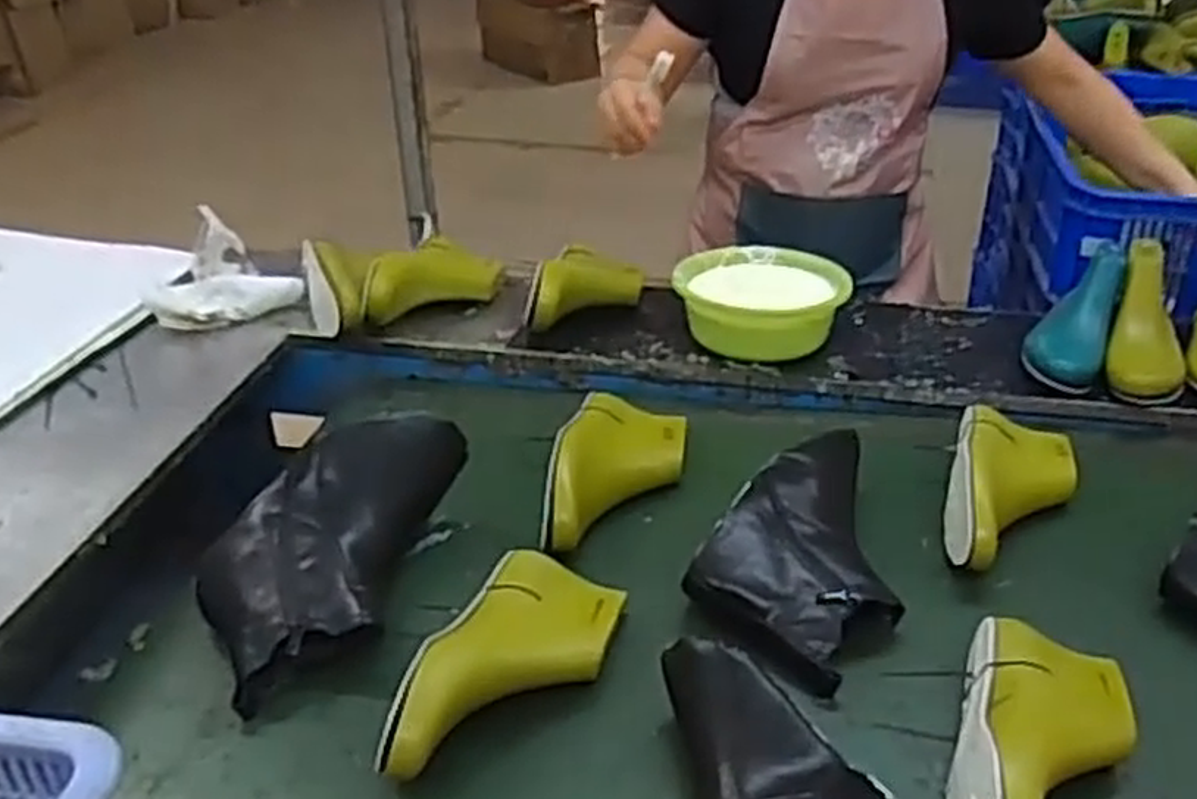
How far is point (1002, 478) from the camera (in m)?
0.921
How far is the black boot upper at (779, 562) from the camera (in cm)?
89.5
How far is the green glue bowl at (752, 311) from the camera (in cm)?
121.7
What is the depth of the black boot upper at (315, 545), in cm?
87.0
